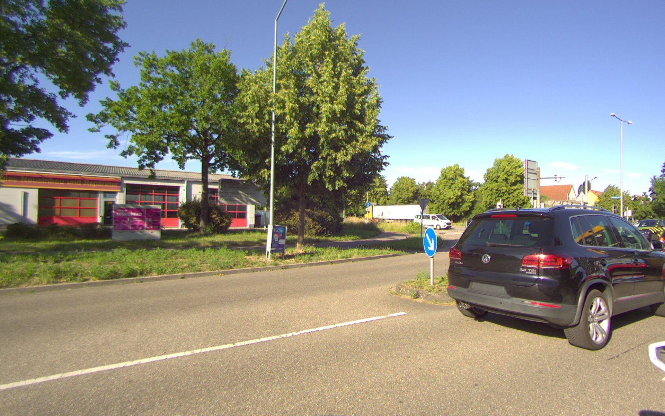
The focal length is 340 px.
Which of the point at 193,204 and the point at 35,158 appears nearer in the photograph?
the point at 193,204

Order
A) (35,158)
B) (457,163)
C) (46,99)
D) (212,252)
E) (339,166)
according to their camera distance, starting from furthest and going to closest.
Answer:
1. (457,163)
2. (35,158)
3. (339,166)
4. (212,252)
5. (46,99)

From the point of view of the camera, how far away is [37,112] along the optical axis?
32.2 ft

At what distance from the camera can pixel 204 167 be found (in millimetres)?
19314

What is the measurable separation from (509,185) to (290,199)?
49.8m

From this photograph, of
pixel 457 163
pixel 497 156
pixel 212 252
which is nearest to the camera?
pixel 212 252

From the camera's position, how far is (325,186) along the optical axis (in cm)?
1424

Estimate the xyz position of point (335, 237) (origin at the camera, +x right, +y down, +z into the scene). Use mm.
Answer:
(24, 1698, 21837)

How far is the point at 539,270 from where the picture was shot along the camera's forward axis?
3883mm

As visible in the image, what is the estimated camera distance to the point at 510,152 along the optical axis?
6173cm

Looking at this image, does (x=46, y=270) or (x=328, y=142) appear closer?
(x=46, y=270)

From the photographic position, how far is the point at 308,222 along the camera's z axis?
21.6m

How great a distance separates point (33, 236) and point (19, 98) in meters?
9.75

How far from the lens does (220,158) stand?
2101 cm

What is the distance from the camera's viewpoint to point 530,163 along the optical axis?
33.2 meters

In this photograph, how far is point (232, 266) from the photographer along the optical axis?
10.1 meters

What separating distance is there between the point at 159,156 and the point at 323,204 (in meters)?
11.3

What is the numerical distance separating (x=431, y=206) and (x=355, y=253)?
6479 centimetres

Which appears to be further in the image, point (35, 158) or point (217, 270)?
point (35, 158)

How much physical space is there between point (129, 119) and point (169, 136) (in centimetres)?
346

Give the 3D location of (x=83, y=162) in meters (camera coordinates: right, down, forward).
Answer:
(-22.72, -4.15, 30.85)

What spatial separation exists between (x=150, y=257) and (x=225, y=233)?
9324 millimetres

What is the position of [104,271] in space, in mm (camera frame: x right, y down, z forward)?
(-5696, 1450, 8432)
